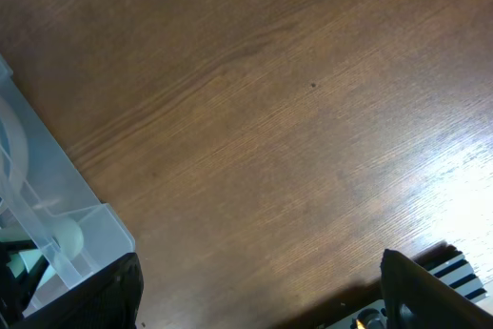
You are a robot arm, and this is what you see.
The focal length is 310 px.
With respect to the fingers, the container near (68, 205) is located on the left.
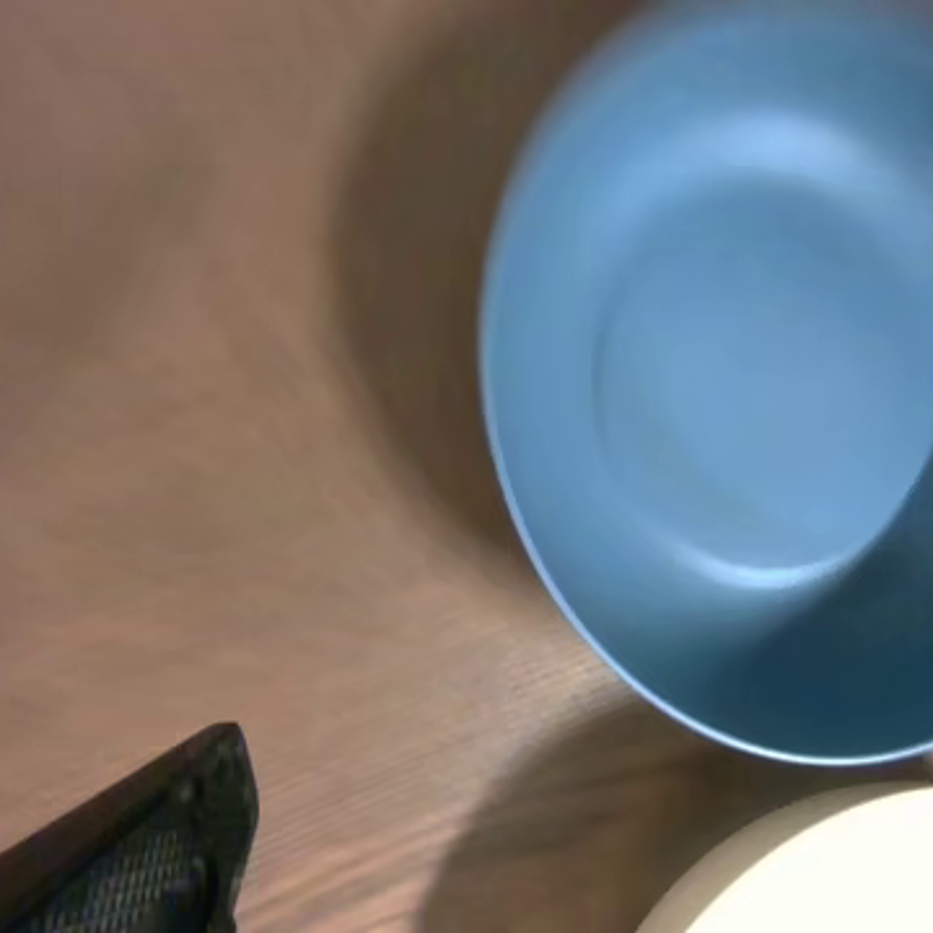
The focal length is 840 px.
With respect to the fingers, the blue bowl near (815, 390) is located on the right.
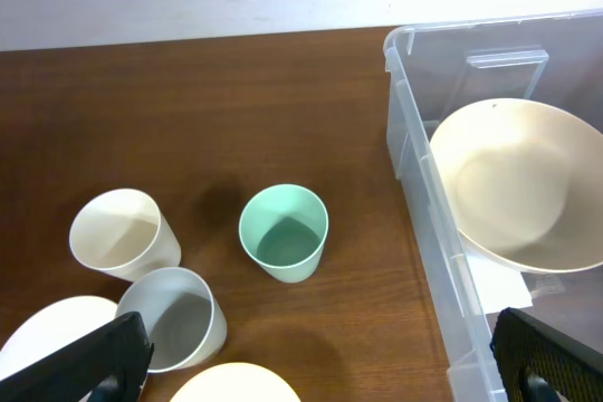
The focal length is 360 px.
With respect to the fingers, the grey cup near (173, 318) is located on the left.
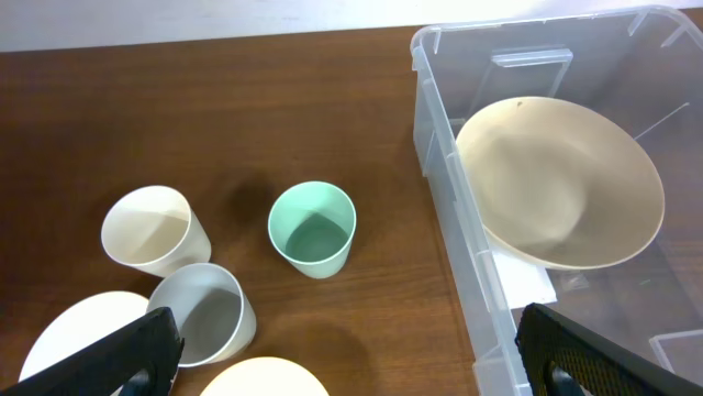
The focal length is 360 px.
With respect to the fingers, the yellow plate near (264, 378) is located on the left.
